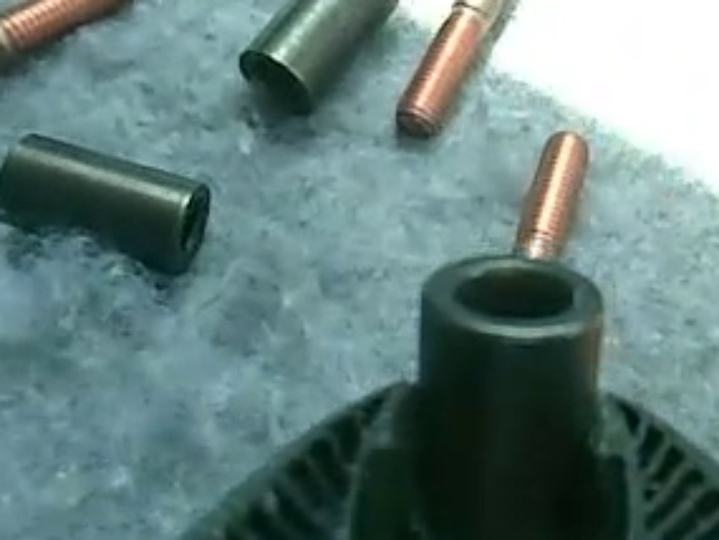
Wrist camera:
Is the spot at pixel (689,425) at a shallower depth than the spot at pixel (548,39)? Return a boolean. -> True
How far does the copper bolt at (551,190) lie from the point of view of this shot (cm)? -> 22
distance from camera to the black sleeve at (513,420) (cm)? -> 11
Less than 50 cm from the camera: is that where the spot at pixel (354,114) is? Return a boolean. -> True
Looking at this photo, what's the depth of the spot at pixel (87,66) (cm)? -> 24
